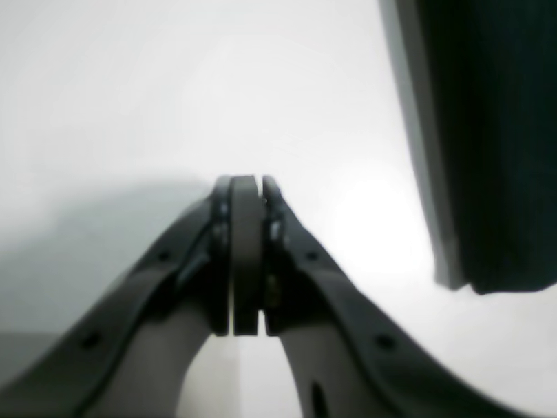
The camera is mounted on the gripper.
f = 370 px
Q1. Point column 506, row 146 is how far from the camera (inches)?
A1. 6.9

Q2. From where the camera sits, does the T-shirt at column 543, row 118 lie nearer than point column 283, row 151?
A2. Nope.

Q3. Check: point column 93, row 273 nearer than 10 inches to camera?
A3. Yep.

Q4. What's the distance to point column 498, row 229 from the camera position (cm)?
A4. 17.5

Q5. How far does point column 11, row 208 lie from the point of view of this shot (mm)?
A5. 126

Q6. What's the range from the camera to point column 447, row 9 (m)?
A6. 0.169

